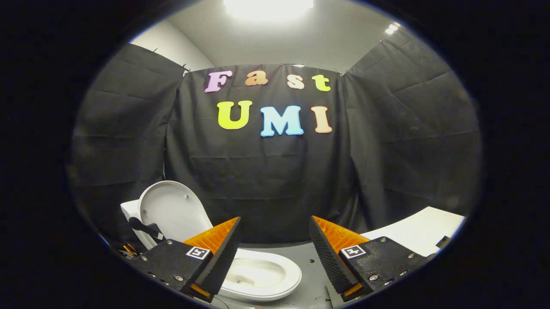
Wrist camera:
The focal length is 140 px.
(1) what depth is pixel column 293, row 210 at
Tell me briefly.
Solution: It's about 105.9 cm away.
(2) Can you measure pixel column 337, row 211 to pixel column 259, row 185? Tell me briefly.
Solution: Straight line: 72.0 cm.
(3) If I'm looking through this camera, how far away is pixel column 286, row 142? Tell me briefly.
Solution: That's 112.0 cm.
